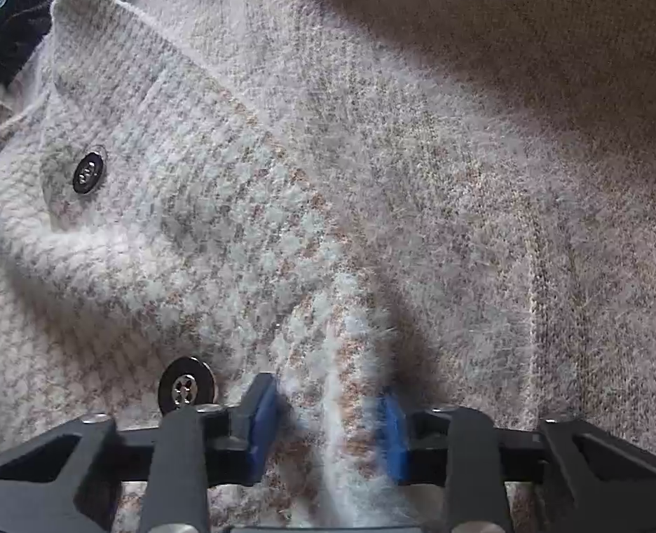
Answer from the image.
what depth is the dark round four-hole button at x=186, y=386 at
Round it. 17 centimeters
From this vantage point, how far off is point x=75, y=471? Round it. 7 centimeters
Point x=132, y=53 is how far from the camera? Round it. 21 centimeters
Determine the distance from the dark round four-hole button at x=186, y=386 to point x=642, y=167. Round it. 16 centimeters
